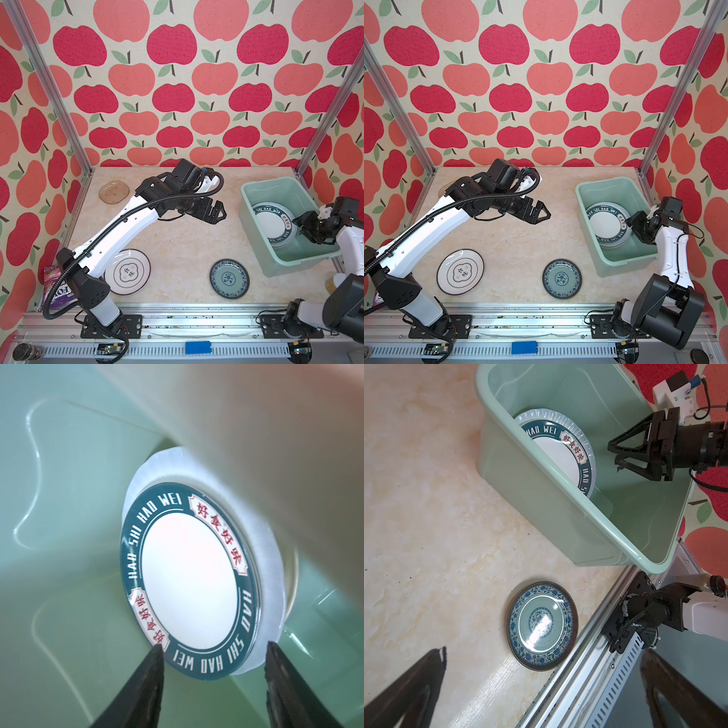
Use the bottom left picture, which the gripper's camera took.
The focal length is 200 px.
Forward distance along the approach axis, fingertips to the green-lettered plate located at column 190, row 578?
It's 92 mm.
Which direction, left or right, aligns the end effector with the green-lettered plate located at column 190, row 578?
It's left for the green-lettered plate located at column 190, row 578.
